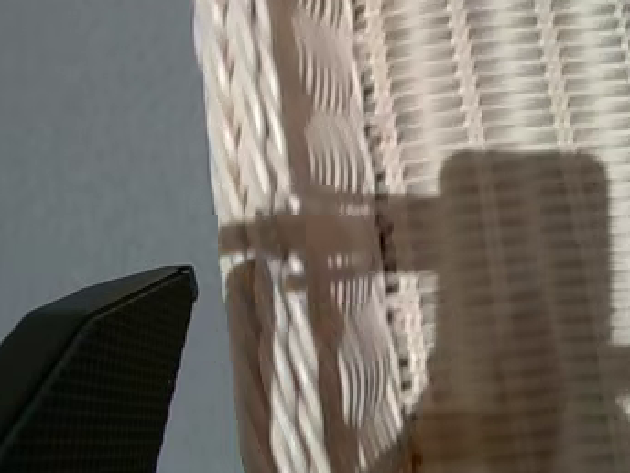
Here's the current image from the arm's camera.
1. Between pixel (110, 382) and pixel (438, 39), which is further from where the shot was taken?
pixel (438, 39)
2. What's the 3D distance pixel (438, 39) to pixel (412, 33)?
around 0.008 m
3. If you measured straight from pixel (429, 418) to pixel (433, 451) with a ruler, what would you get?
around 0.010 m
